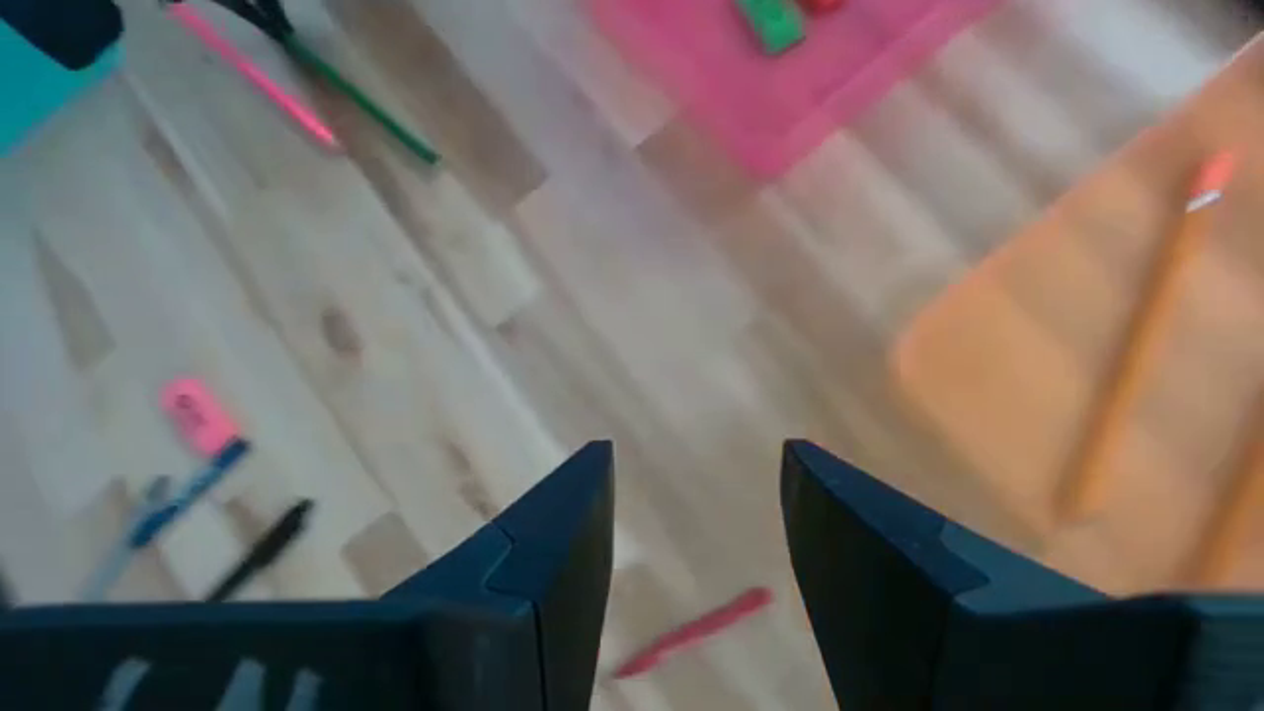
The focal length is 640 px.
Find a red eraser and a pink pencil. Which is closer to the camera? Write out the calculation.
Red eraser: pixel (204, 423), depth: about 37.0 cm
Pink pencil: pixel (239, 60), depth: about 40.9 cm
Depths: 37.0 < 40.9
Closer to the camera: red eraser
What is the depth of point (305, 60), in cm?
40.1
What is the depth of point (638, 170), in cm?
35.7
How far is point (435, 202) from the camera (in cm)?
37.2
